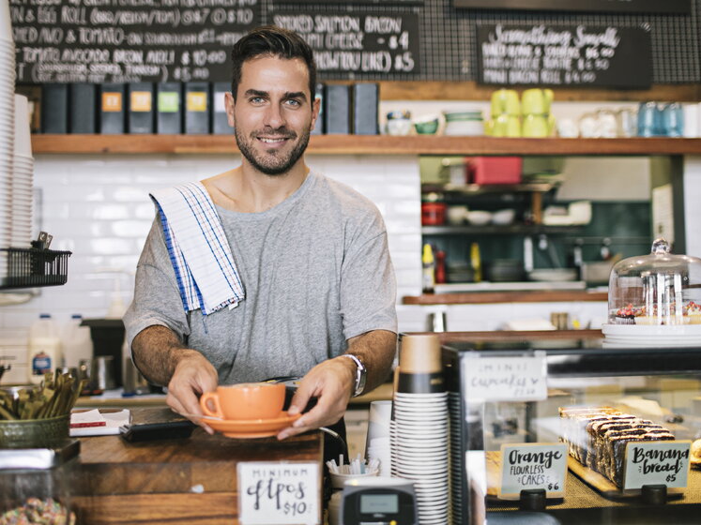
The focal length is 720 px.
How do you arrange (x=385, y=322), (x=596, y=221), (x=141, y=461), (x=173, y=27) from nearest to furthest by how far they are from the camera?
(x=141, y=461) → (x=385, y=322) → (x=173, y=27) → (x=596, y=221)

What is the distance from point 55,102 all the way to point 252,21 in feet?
3.75

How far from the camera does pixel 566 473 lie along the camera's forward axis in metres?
1.42

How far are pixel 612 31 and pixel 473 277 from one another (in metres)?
1.74

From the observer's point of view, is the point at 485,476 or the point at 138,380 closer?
the point at 485,476

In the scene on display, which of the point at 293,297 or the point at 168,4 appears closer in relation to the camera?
the point at 293,297

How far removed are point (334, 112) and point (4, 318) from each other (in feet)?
6.63

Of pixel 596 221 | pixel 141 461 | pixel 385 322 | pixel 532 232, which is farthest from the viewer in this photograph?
pixel 596 221

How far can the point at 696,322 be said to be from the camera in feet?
4.49

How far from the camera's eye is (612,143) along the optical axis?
12.4 ft

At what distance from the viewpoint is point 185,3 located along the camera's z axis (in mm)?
3918

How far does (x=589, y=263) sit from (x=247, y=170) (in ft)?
15.5

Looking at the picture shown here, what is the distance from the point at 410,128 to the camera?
3.73 m

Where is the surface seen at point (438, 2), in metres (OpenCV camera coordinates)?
(0.51, -1.50, 4.13)

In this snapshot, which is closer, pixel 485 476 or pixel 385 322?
pixel 485 476

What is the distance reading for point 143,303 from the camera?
166 centimetres

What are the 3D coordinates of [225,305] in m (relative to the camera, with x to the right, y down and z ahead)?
(-0.29, 0.10, 1.67)

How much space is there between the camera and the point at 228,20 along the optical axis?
3940mm

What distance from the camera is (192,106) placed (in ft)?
11.7

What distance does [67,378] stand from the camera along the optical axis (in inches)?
45.3

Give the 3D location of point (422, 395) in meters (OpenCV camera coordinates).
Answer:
(0.11, 0.21, 1.14)

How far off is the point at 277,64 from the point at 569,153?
8.17 feet

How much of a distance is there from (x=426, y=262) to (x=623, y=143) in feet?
4.01
